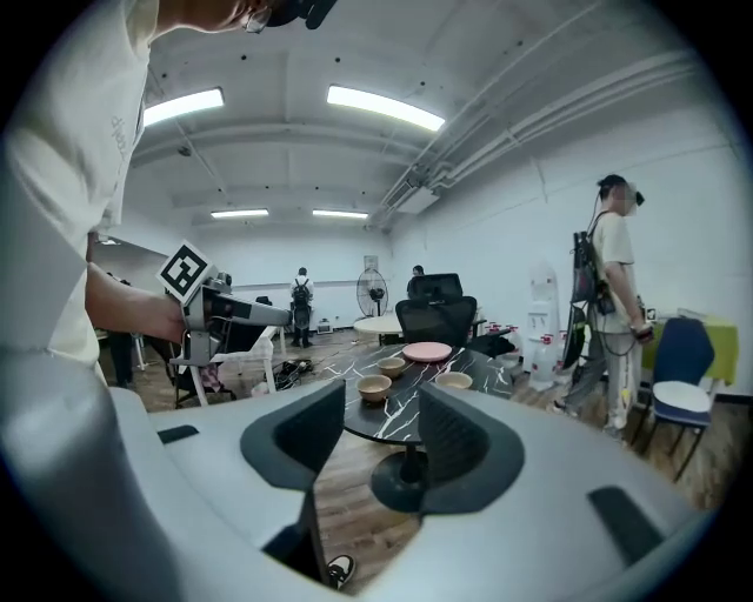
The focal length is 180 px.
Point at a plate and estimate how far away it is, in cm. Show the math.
Location: (426, 352)
Opposite edges: (402, 352), (451, 352)
Size in pixels = 451 - 402 = 49 px
Real size ~ 24.4 cm
Depth = focal length * real size / size in pixels = 180 * 24.4 / 49 = 89.6 cm
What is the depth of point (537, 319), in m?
1.621
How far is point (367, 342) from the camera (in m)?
3.724
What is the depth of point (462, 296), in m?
1.023
